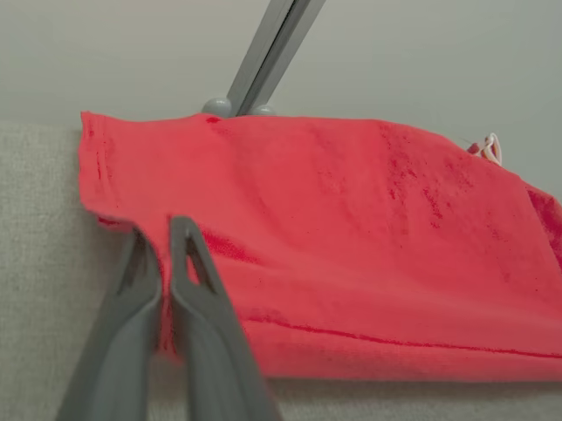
Of the spot at pixel (242, 185) and the spot at pixel (51, 180), the one farther from the camera is the spot at pixel (242, 185).
Of the spot at pixel (534, 344) and the spot at pixel (352, 91), the camera is closer to the spot at pixel (534, 344).
The spot at pixel (3, 250) sits 16.2cm from the camera.
A string stretched from the spot at pixel (534, 344) to the spot at pixel (51, 180) would measure 26.0cm.
In this image, the depth of the spot at pixel (278, 240) is roughly 23.7cm.
The spot at pixel (451, 56) has a depth from the camera of 64.7cm.
The actual distance between the spot at pixel (278, 240) and the spot at pixel (3, 250) is close to 13.8cm.
